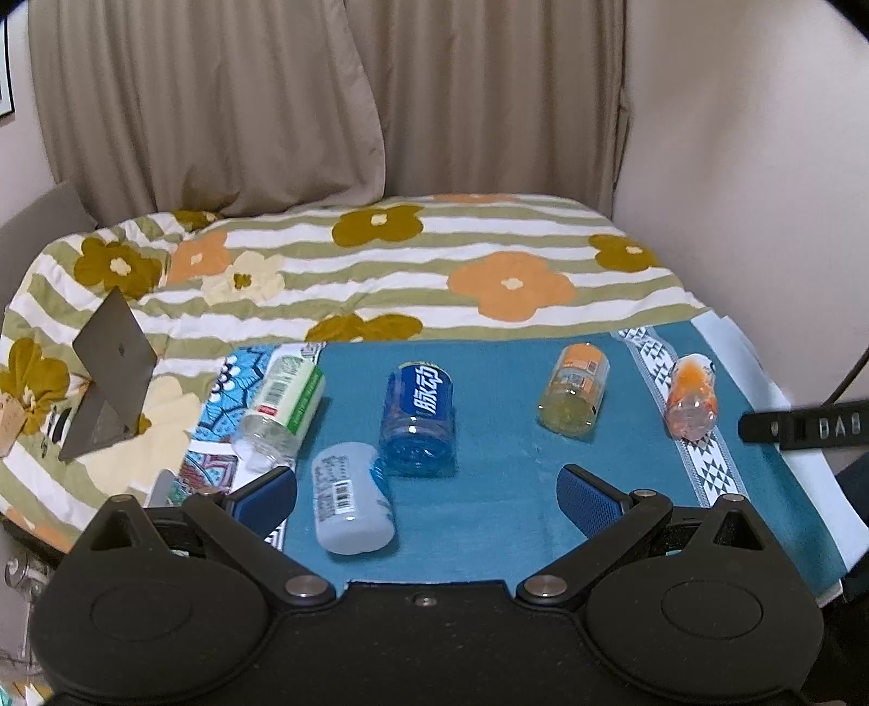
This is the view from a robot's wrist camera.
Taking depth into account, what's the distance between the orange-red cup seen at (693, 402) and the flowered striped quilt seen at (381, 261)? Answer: 79.1 cm.
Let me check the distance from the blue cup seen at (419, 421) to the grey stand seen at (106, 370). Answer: 60.8 cm.
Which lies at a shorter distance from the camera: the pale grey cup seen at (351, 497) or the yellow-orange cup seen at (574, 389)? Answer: The pale grey cup.
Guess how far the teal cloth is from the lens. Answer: 34.1 cm.
